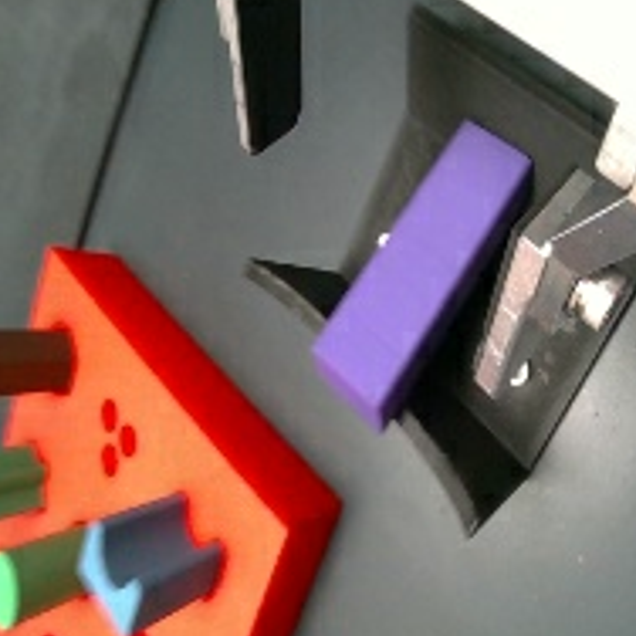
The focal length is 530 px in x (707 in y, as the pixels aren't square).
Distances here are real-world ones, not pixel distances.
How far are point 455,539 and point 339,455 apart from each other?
0.069m

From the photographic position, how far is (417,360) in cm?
19.2

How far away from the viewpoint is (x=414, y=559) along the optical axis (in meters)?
0.260

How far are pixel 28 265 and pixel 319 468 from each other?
10.75 inches

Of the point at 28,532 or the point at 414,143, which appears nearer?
the point at 414,143

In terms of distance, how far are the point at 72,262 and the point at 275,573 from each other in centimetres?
21.3

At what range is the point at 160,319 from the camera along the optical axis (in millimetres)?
351

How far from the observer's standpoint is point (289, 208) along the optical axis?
0.307 m

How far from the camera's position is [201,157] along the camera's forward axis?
1.141 feet

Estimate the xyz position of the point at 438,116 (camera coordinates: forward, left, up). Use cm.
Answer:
(24.3, -5.5, 6.9)

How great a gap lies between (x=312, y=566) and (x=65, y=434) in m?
0.177

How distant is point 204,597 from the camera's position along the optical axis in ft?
0.896

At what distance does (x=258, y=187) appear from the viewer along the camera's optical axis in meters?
0.320

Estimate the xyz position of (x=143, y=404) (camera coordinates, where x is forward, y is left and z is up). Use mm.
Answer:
(301, 98, -37)

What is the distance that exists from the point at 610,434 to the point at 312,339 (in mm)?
152

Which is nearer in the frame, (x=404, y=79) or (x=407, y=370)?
(x=407, y=370)

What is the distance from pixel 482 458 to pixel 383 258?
7.1 cm

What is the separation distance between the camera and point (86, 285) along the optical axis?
0.340m

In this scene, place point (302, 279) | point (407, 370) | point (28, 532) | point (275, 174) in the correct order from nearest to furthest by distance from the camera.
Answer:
point (407, 370) < point (302, 279) < point (275, 174) < point (28, 532)

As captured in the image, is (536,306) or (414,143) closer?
(536,306)

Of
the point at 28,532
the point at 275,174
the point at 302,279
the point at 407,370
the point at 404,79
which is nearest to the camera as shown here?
the point at 407,370

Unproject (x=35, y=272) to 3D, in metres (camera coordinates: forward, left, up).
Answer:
(0.420, 0.220, 0.027)

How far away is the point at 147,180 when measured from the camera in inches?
14.89
